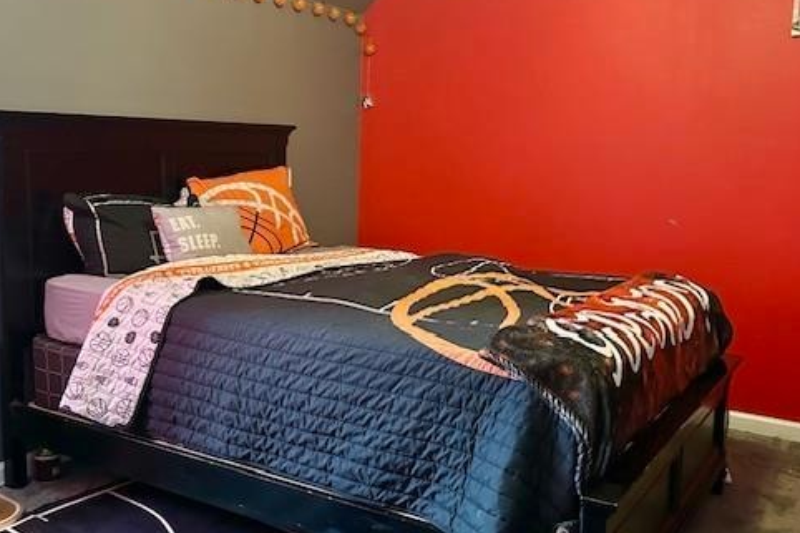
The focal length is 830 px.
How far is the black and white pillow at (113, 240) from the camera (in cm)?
277.7
